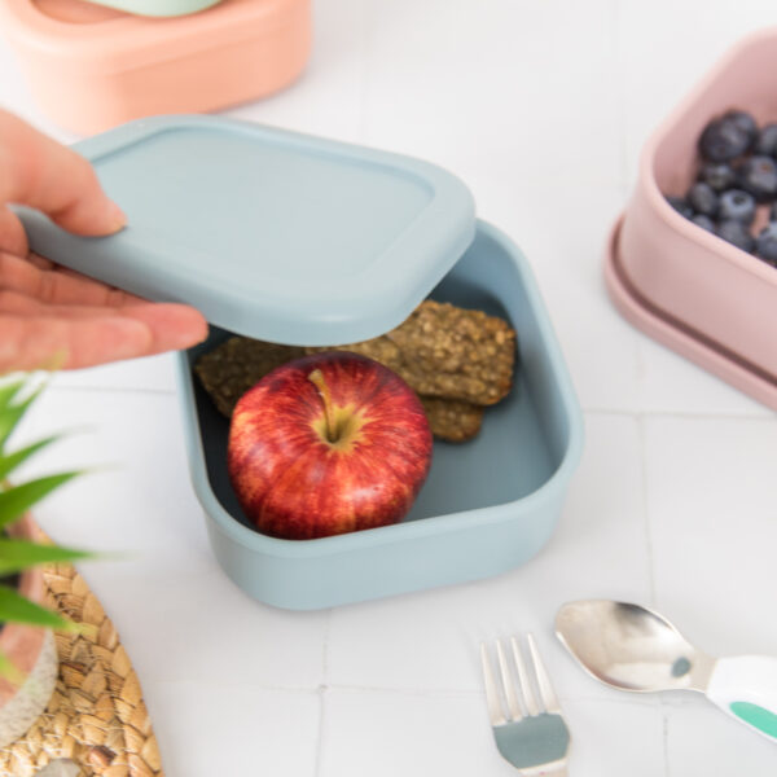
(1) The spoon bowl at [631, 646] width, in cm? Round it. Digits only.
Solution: 3
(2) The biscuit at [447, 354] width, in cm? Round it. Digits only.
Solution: 3
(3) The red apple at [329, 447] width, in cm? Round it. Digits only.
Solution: 7
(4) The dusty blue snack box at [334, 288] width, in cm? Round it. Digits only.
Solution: 13
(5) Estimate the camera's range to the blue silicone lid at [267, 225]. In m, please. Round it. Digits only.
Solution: 0.51
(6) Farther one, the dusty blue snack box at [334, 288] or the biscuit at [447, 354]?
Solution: biscuit
